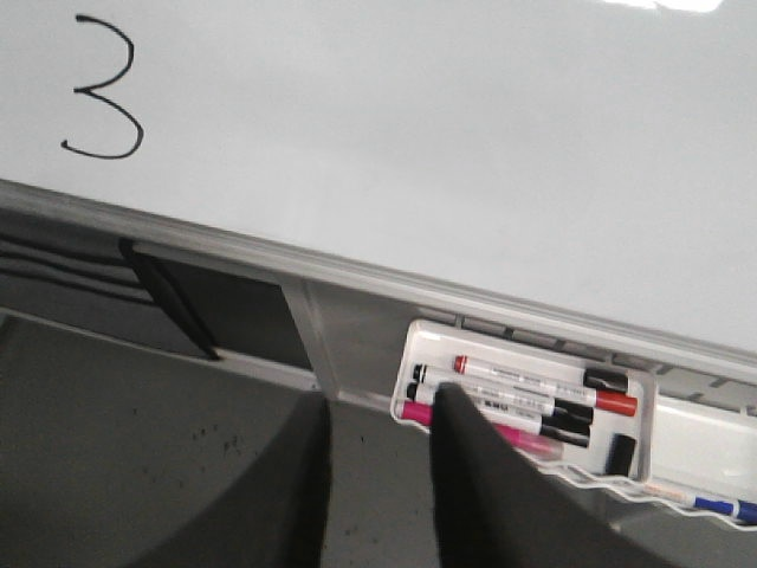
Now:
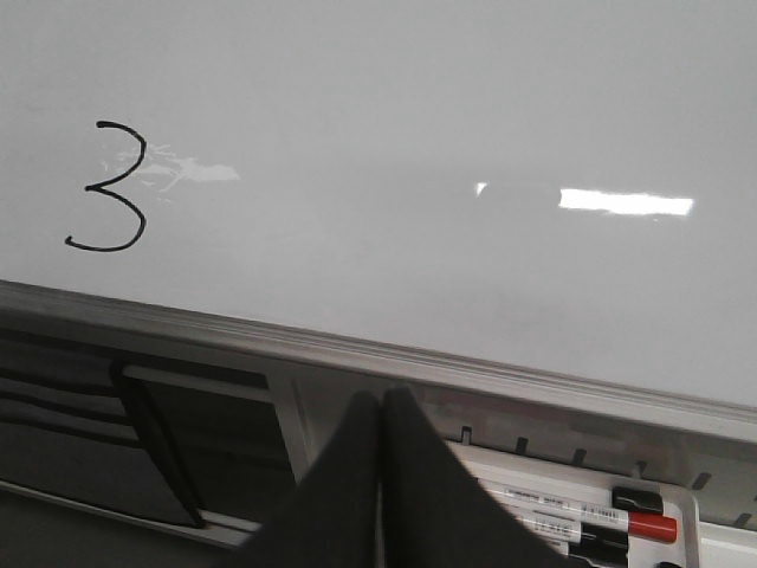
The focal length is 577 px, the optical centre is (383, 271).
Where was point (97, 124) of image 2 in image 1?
[77, 18]
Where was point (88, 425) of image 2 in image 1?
[102, 285]
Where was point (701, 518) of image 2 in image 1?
[661, 392]
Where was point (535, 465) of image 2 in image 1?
[519, 347]
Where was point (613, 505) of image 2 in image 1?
[584, 384]
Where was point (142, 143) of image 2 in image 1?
[130, 45]
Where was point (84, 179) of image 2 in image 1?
[72, 80]
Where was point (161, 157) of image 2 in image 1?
[152, 64]
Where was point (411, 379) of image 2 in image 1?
[413, 301]
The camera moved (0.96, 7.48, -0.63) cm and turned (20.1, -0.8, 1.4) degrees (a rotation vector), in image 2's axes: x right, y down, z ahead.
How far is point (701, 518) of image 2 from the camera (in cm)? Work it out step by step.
Same point in image 1: (661, 392)
Lens distortion: small
Corrected for the turn = (661, 392) rotated by (-20.1, 0.8, -1.4) degrees = (720, 624)
Shift in y = 624 - 518 = 106 px
Pixels from centre = 624 - 271 = 353 px
Depth = (focal length * move down - pixels from centre * move ahead) / shift = (577 * 7.48 - 353 * (-0.63)) / 106 = (4315.96 - (-222.39)) / 106 = 4538.35 / 106 = 42.8 cm
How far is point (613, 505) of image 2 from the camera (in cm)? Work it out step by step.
Same point in image 1: (584, 384)
Lens distortion: small
Corrected for the turn = (584, 384) rotated by (-20.1, 0.8, -1.4) degrees = (629, 615)
Shift in y = 615 - 505 = 110 px
Pixels from centre = 615 - 271 = 344 px
Depth = (focal length * move down - pixels from centre * move ahead) / shift = (577 * 7.48 - 344 * (-0.63)) / 110 = (4315.96 - (-216.72)) / 110 = 4532.68 / 110 = 41.2 cm
